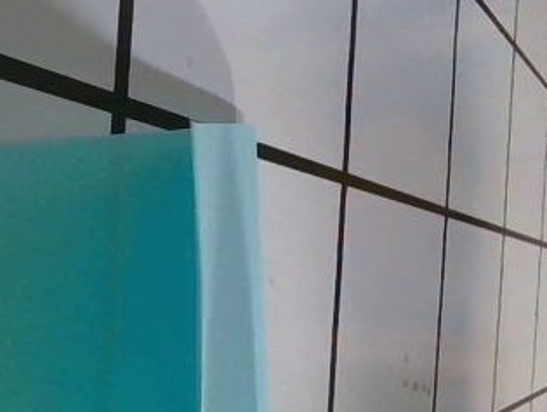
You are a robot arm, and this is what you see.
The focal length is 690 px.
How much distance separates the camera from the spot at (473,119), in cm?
Roughly 33.1 cm from the viewpoint.
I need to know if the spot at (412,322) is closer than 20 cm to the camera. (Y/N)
N
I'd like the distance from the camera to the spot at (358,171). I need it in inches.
Maybe 8.8 in.
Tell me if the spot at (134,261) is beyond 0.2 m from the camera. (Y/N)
N
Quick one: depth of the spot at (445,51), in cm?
It's 29.5 cm away.
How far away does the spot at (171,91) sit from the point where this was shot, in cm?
It's about 14.4 cm away.
